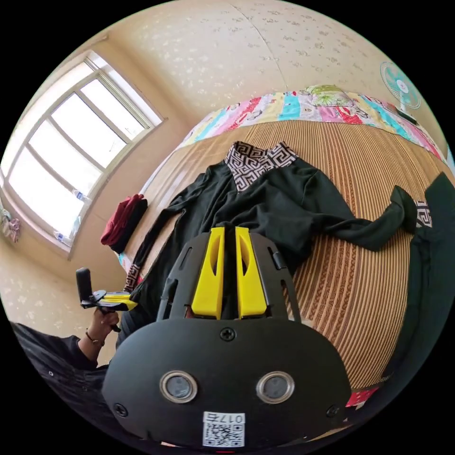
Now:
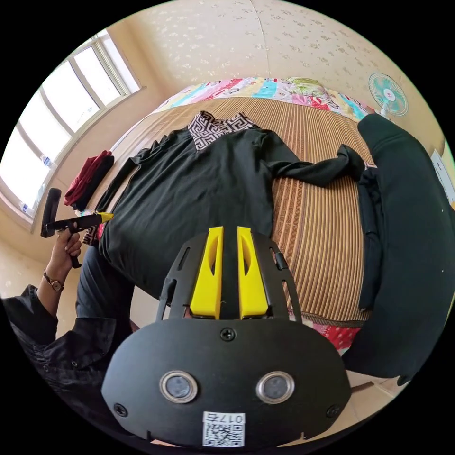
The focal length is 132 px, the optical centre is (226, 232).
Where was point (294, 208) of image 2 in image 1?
[347, 283]
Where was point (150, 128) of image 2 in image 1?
[181, 165]
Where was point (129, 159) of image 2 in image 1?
[164, 207]
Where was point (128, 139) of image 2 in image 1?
[160, 176]
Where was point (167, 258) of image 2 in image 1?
hidden
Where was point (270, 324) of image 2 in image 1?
on the gripper
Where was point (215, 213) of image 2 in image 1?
hidden
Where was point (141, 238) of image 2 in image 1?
hidden
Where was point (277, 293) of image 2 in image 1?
on the gripper
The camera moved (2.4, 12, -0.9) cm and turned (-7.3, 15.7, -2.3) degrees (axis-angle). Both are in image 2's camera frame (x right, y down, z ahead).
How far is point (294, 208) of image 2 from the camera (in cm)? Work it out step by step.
In image 1: (347, 283)
Lens distortion: too large to triangulate
Depth by eye ≈ 23.9 cm
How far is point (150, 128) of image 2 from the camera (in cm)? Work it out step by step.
In image 1: (181, 165)
Lens distortion: too large to triangulate
Depth by eye ≈ 56.7 cm
